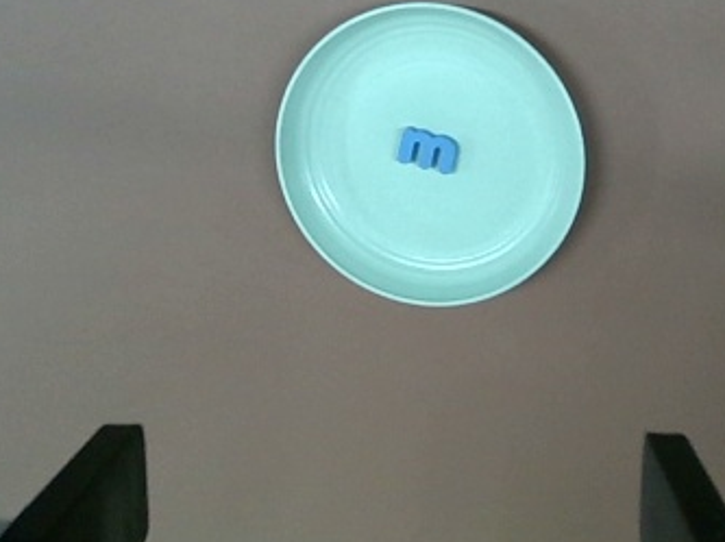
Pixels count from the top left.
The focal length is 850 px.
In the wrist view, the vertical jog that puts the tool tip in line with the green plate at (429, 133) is 4.2cm up.
